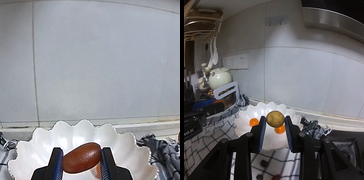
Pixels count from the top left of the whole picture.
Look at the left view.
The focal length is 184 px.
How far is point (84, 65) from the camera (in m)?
0.419
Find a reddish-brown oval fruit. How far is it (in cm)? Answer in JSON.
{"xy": [82, 162], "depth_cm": 11.7}
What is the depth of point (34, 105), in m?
0.449
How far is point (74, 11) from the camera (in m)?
0.360
